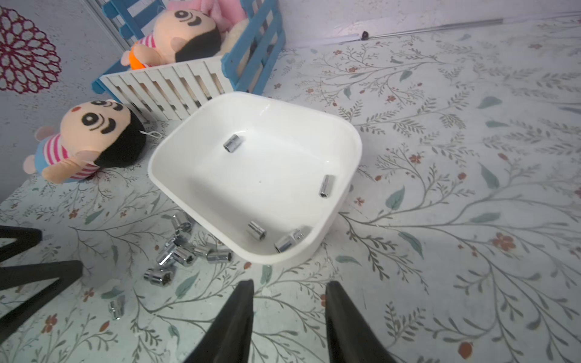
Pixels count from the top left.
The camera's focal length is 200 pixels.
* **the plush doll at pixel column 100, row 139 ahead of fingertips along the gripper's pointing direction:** 246 mm
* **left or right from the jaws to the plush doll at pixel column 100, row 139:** left
